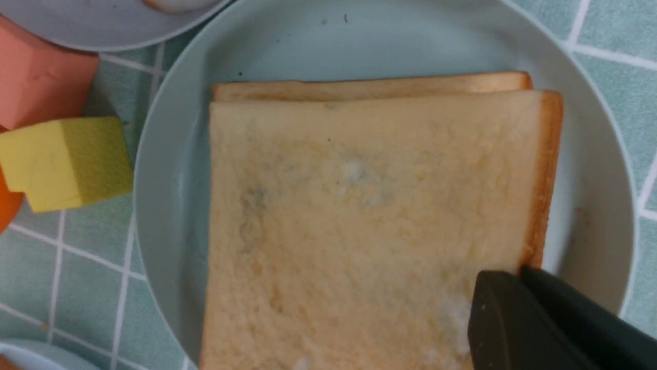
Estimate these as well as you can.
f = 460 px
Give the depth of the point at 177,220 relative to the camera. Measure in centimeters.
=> 20.9 cm.
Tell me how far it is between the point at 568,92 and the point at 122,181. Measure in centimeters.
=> 18.5 cm.
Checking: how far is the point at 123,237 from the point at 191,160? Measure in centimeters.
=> 6.0 cm.
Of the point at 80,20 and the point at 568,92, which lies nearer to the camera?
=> The point at 568,92.
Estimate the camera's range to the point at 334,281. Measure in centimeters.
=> 13.0 cm.
